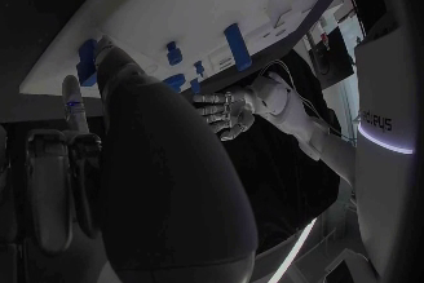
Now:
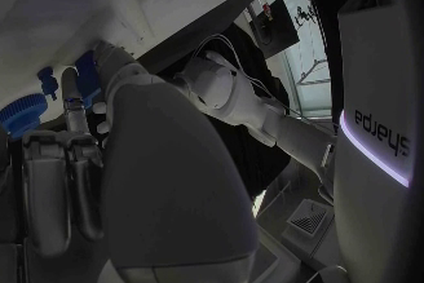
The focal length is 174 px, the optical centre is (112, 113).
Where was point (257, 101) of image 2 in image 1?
[307, 118]
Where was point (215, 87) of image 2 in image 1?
[273, 96]
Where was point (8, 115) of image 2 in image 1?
[170, 82]
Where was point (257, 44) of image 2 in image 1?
[315, 74]
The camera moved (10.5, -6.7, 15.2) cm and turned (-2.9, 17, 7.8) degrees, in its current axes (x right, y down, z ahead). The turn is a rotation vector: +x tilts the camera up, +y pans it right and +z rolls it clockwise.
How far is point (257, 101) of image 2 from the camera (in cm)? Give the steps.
Same point in image 1: (307, 118)
Lens distortion: too large to triangulate
Depth by eye ~ 37.3 cm
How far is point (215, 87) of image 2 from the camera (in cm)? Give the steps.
Same point in image 1: (273, 96)
Lens distortion: too large to triangulate
Depth by eye ~ 29.2 cm
